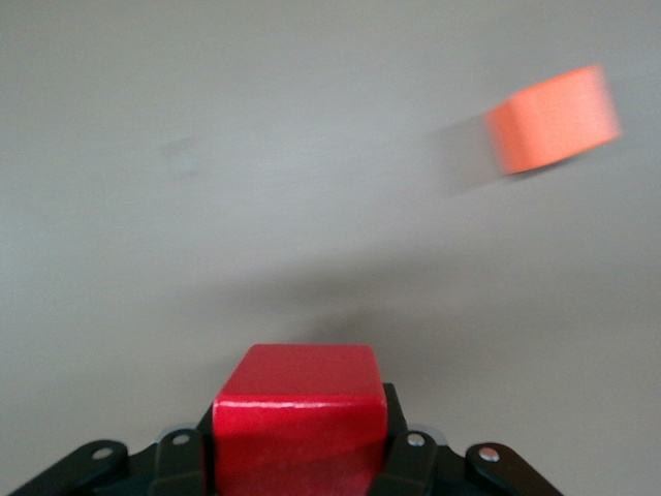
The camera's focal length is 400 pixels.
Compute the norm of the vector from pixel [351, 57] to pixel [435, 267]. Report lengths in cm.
about 16.7 centimetres
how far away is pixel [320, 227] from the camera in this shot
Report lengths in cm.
about 30.0 centimetres
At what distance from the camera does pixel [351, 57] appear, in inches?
about 11.4 inches
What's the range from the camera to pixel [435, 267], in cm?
about 30.6 centimetres
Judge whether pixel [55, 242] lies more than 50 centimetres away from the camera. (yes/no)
no
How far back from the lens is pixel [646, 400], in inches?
about 12.6 inches
